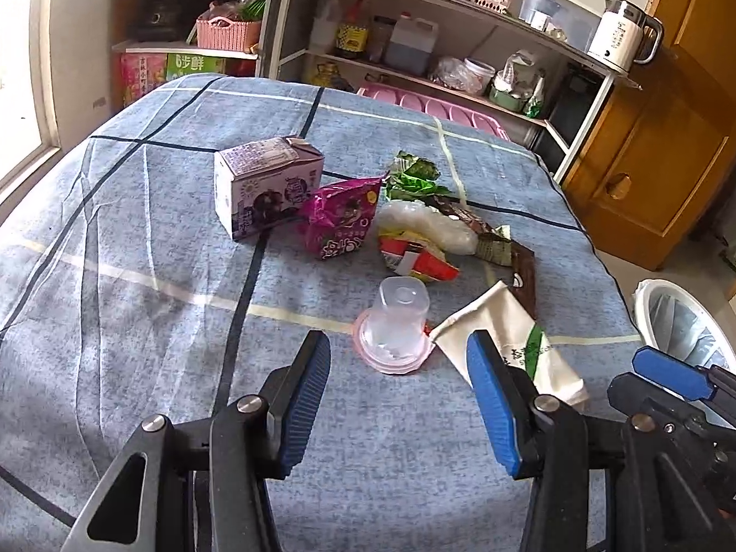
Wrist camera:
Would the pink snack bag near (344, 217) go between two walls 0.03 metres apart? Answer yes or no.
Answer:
No.
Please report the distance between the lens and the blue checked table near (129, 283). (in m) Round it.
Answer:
0.16 metres.
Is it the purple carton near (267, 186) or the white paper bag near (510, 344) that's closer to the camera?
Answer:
The white paper bag.
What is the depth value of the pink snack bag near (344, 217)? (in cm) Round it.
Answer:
20 centimetres.
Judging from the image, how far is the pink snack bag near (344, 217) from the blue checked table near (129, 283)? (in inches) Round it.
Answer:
6 inches.
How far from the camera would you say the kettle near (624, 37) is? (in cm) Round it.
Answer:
69 centimetres.
